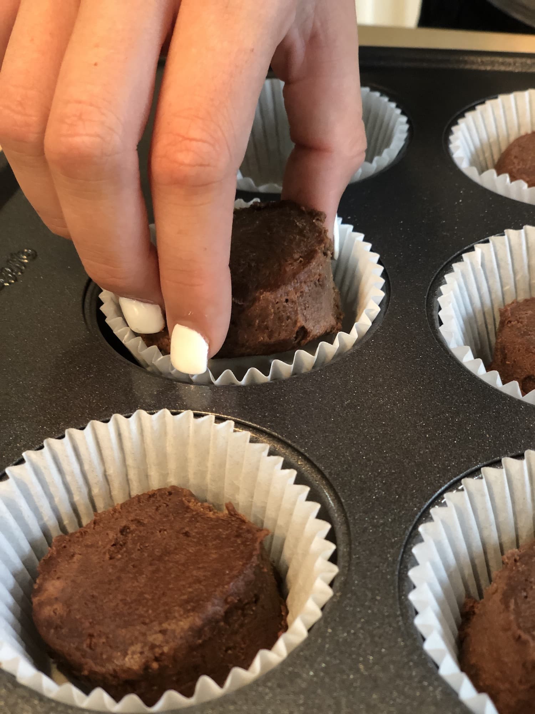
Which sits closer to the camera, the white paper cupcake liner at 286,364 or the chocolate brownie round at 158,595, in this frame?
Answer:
the chocolate brownie round
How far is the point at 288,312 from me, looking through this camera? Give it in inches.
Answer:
9.4 in
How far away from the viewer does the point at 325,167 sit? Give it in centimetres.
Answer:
25.1 cm
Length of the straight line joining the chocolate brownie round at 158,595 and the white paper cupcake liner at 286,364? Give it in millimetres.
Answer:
65 mm
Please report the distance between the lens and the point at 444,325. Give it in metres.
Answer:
0.244 m
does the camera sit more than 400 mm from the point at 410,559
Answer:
no
